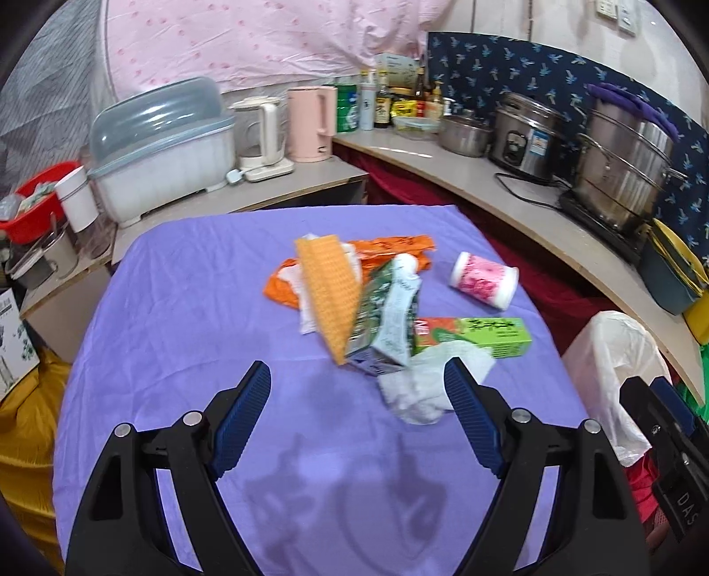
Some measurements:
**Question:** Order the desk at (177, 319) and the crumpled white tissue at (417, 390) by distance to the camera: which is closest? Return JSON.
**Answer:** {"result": "crumpled white tissue"}

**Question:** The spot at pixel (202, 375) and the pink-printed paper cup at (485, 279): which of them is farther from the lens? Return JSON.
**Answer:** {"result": "pink-printed paper cup at (485, 279)"}

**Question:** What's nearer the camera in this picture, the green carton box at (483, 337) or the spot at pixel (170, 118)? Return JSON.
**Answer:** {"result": "green carton box at (483, 337)"}

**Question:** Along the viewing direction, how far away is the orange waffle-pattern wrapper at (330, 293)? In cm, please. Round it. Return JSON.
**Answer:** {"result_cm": 28}

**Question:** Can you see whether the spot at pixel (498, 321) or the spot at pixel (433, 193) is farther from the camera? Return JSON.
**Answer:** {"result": "spot at pixel (433, 193)"}

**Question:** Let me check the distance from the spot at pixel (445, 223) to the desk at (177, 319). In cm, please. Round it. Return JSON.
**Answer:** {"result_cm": 47}

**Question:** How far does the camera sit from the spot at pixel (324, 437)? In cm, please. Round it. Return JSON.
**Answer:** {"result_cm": 22}

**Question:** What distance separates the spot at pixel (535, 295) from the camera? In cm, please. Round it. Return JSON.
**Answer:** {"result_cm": 52}

